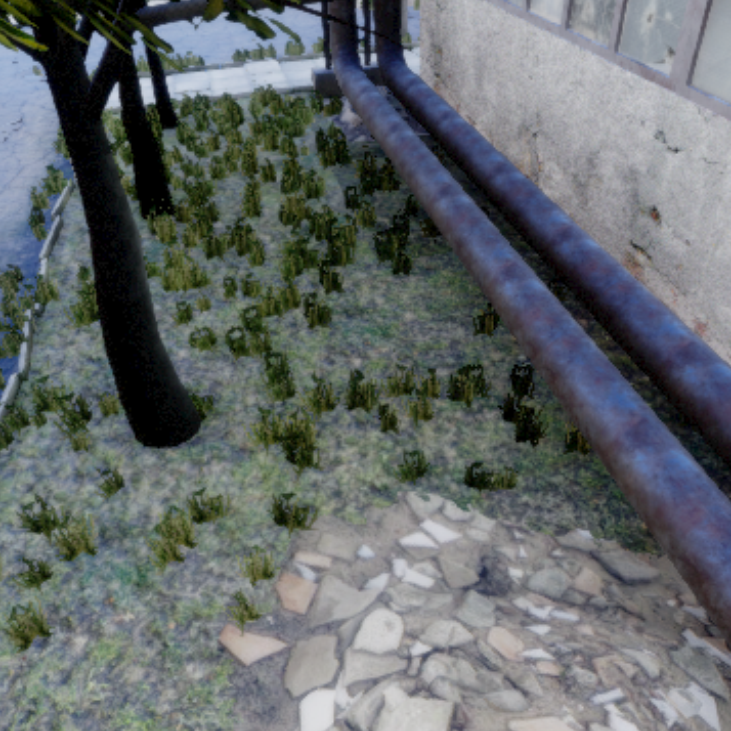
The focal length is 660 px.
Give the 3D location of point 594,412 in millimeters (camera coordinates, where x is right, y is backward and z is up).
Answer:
(1920, -5530, -401)

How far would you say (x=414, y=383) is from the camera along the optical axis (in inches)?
293

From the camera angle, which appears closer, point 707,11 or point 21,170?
point 707,11

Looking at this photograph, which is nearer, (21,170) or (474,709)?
(474,709)

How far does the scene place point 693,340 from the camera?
6.05 m

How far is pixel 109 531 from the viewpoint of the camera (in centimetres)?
619

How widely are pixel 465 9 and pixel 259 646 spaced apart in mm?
11546

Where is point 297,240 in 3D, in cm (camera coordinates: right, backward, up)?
(-104, -997, 189)

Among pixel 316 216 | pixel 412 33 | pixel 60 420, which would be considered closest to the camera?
pixel 60 420

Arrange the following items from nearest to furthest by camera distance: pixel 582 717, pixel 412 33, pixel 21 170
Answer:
pixel 582 717
pixel 21 170
pixel 412 33

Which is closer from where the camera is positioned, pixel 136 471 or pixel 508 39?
pixel 136 471

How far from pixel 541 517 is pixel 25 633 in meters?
4.56

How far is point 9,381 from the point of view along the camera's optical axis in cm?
779

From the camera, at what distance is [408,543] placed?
19.5ft

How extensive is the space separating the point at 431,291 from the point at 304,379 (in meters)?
2.48

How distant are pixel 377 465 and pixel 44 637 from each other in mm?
3341

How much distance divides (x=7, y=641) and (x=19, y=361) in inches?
152

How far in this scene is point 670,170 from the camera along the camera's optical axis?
290 inches

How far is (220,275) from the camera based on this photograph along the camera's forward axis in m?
9.83

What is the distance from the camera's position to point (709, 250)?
6.97 m

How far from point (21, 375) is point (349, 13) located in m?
9.92

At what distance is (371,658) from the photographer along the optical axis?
4.60m

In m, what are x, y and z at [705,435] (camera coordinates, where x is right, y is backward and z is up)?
(2.88, -5.60, -0.60)
